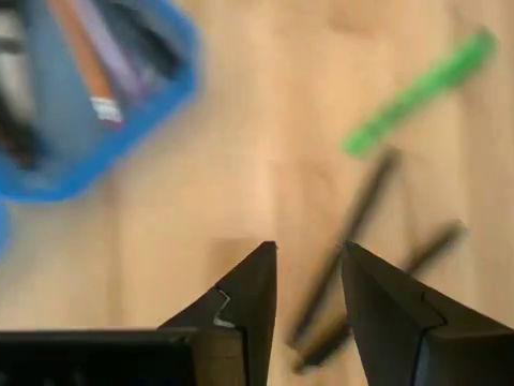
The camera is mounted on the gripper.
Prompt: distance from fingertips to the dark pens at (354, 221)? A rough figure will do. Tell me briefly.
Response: The fingertips are 13 centimetres from the dark pens at (354, 221).

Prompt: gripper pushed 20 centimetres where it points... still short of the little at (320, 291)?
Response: no

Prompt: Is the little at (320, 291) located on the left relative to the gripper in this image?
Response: no

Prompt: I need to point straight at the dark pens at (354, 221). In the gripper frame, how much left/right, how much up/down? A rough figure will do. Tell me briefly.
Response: Move 4 centimetres to the right and 4 centimetres down.

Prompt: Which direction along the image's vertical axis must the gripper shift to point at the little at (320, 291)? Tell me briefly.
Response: Down in the wrist-cam view.

